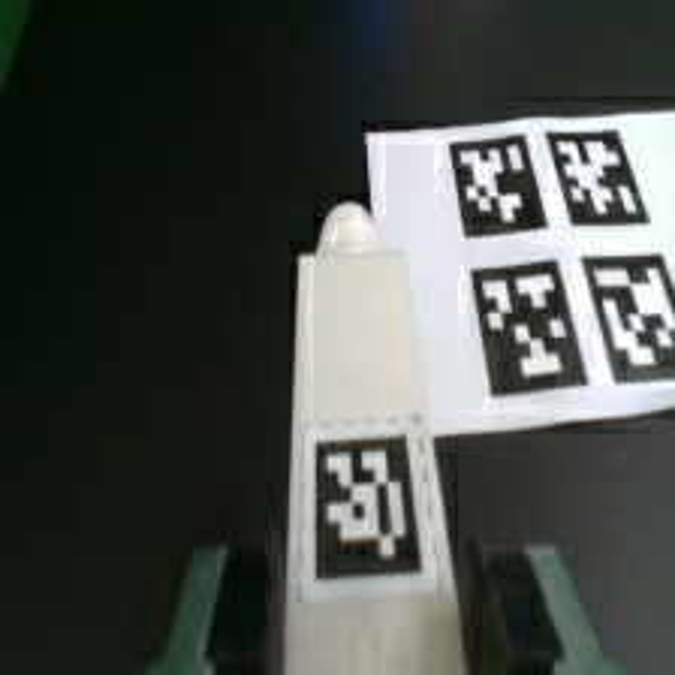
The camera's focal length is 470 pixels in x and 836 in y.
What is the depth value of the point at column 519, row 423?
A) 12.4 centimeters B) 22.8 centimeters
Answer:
B) 22.8 centimeters
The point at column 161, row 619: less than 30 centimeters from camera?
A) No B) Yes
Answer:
B) Yes
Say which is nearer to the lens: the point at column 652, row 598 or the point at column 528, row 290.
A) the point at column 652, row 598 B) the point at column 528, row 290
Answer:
A) the point at column 652, row 598
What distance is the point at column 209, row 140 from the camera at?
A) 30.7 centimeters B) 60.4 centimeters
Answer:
A) 30.7 centimeters
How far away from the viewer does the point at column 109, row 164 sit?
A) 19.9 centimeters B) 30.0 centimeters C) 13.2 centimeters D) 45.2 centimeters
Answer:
B) 30.0 centimeters
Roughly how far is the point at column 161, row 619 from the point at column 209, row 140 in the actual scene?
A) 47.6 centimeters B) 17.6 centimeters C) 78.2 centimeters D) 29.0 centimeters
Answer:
B) 17.6 centimeters
